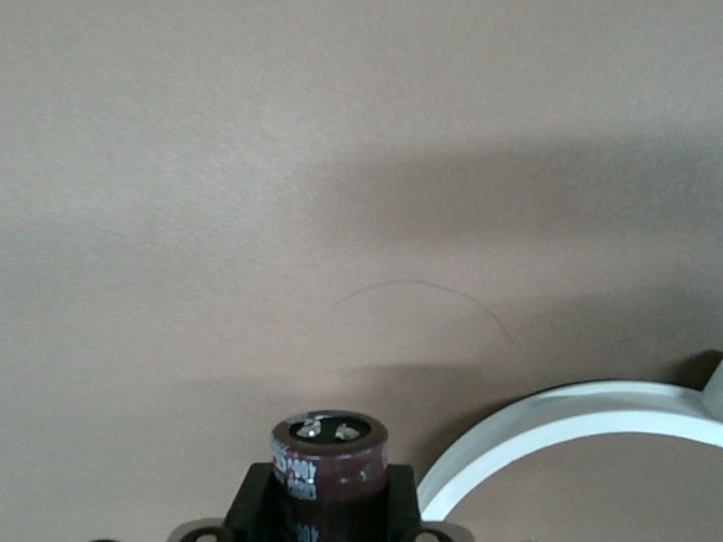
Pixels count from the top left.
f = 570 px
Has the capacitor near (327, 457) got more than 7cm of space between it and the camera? Yes
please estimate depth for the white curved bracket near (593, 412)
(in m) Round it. Approximately 0.18m
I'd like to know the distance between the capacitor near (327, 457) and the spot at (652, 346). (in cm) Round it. Approximately 13cm
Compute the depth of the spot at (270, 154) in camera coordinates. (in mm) Approximately 197mm
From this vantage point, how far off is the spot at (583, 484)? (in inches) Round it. Approximately 8in
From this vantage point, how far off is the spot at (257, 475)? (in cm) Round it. Approximately 15cm
